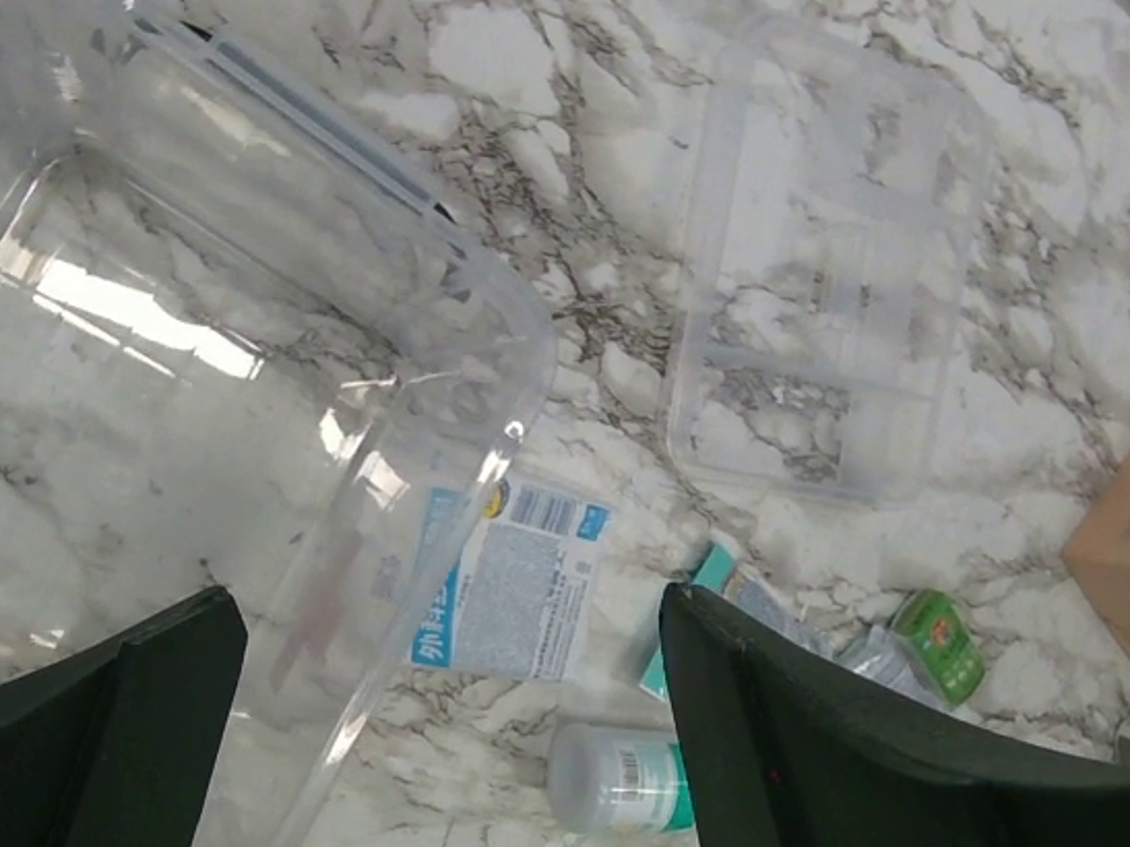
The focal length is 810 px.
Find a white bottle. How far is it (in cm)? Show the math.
Position in the image: (612, 777)
Edge pixels: (620, 730), (620, 829)
Size in the image = 829 - 730 = 99 px
Real size: about 4.0 cm
Depth = focal length * real size / size in the image = 810 * 4.0 / 99 = 32.7 cm
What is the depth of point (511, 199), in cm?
33.6
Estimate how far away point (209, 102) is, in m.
0.204
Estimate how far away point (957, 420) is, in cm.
44.6
